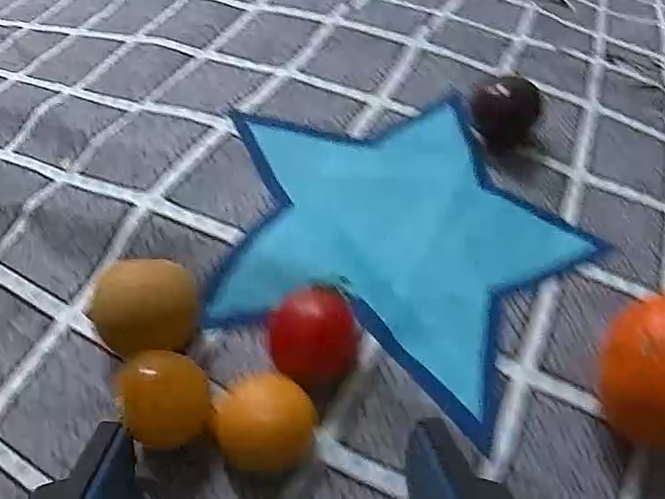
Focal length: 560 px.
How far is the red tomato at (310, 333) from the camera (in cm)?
13.0
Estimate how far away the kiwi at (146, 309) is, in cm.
14.5
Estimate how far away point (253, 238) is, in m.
0.16
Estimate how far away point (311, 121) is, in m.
0.19
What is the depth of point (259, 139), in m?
0.18
